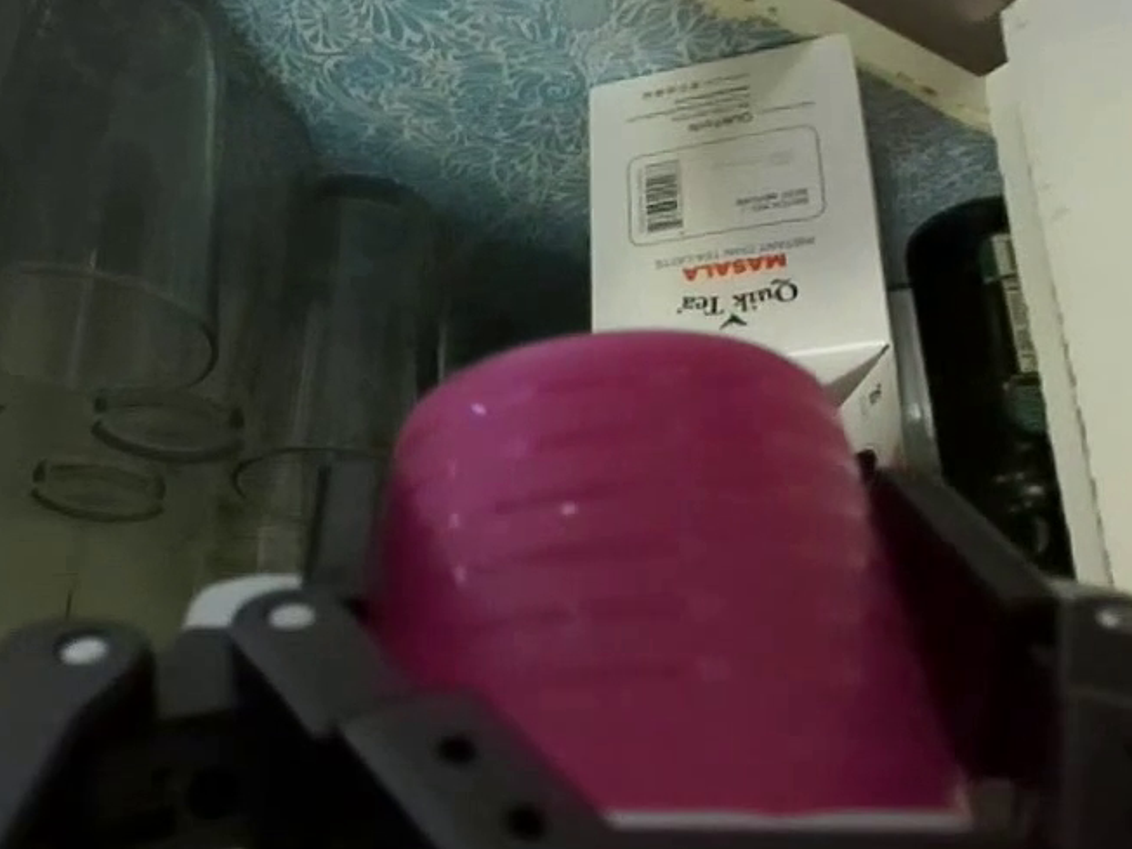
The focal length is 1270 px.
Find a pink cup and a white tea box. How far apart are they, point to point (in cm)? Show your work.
Pink cup: at (650, 596), depth: about 13.1 cm
White tea box: at (728, 181), depth: about 44.5 cm
Gap across the image: about 13.4 cm
Depth gap = 44.5 - 13.1 = 31.4 cm
Total distance = sqrt(gap across the image^2 + depth gap^2) = sqrt(13.4^2 + 31.4^2) = 34.1 cm
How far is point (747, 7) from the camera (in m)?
0.446
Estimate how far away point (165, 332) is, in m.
0.430
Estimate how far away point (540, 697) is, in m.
0.127
